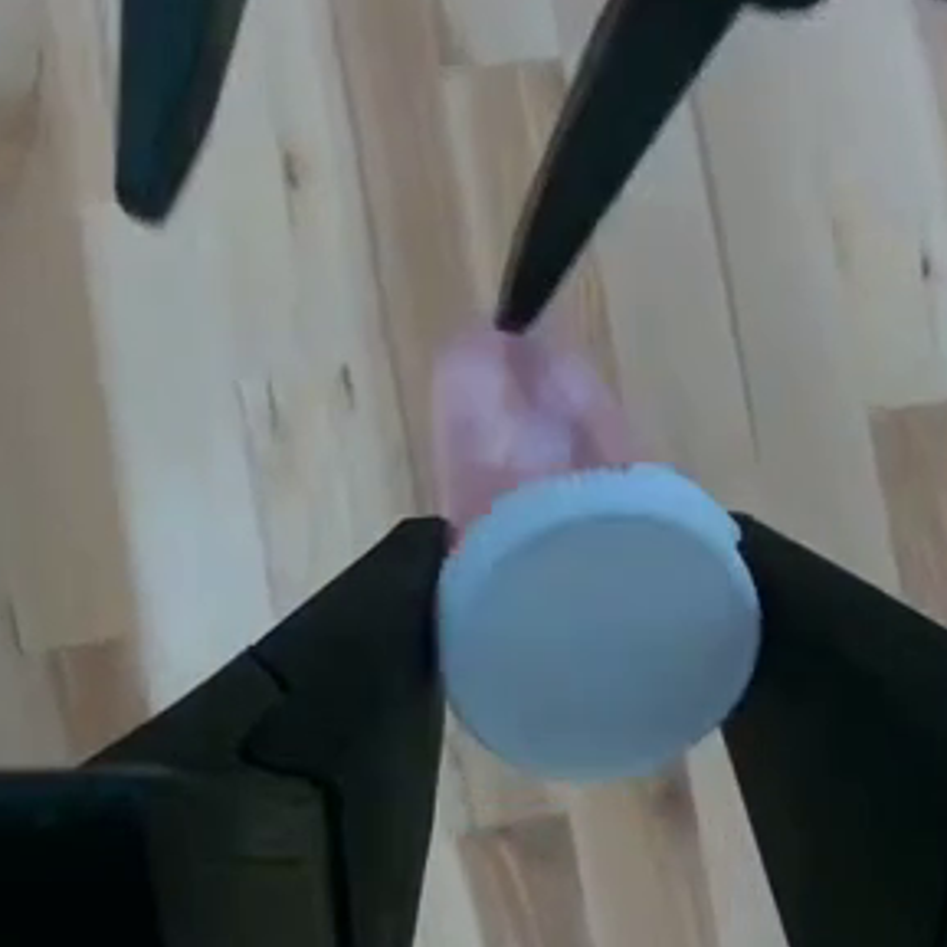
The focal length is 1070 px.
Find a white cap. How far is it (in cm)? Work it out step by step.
Pixel: (601, 630)
Opposite edges: (441, 640), (757, 609)
Apparent size = sqrt((757 - 441)**2 + (640 - 609)**2) = 318 px
Actual size ~ 2.6 cm
Distance = focal length * actual size / apparent size = 1070 * 2.6 / 318 = 8.7 cm
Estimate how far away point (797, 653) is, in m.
0.081
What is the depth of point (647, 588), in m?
0.085
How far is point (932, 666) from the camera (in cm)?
7.1
